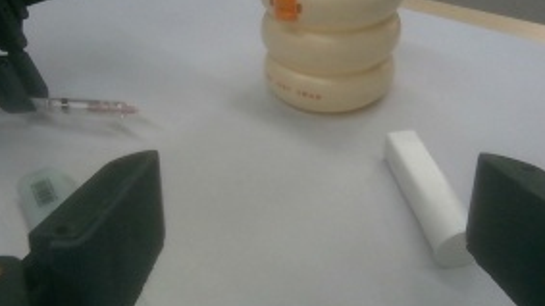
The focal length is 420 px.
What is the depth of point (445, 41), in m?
0.403
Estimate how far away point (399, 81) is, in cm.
34.7
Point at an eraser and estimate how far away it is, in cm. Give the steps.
Pixel: (440, 210)
Edges: (411, 207), (451, 187)
Size in pixels = √((451 − 411)² + (207 − 187)²) = 45 px
True size ≈ 2.3 cm
Distance = focal length × true size ÷ size in pixels = 420 × 2.3 ÷ 45 = 21.5 cm
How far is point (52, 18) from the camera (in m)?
0.480
